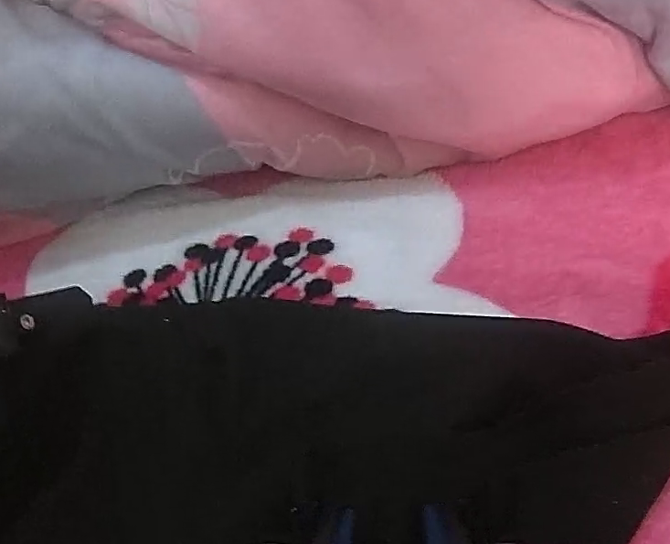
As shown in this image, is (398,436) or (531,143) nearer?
(398,436)

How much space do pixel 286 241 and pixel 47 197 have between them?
0.111 metres

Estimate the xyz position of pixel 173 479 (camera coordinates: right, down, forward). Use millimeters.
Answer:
(-42, 52, 166)

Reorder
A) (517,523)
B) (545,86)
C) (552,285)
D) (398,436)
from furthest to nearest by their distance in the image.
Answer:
1. (545,86)
2. (552,285)
3. (398,436)
4. (517,523)

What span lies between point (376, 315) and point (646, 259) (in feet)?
0.347

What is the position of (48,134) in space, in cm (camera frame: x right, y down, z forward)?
(-11.4, -5.7, 25.4)

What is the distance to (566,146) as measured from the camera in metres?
0.283

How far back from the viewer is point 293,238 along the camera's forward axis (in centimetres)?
26.9

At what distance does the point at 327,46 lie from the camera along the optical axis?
241mm

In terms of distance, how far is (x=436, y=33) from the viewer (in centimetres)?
24.2

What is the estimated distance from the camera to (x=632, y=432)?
148 millimetres

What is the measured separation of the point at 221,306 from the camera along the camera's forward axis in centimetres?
21.6

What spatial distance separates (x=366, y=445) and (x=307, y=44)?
0.485 feet

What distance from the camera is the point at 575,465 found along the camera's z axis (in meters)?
0.144

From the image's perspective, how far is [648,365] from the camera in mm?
155

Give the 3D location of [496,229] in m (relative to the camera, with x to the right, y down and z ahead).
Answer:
(0.060, -0.016, 0.251)

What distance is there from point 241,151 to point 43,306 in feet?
0.323

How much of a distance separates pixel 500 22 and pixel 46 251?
0.225m

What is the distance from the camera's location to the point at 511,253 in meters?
0.240

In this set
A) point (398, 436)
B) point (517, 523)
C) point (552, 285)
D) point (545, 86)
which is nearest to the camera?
point (517, 523)

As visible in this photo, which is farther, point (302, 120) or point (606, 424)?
point (302, 120)

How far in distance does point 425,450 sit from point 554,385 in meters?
0.036

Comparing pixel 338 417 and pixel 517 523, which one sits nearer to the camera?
pixel 517 523
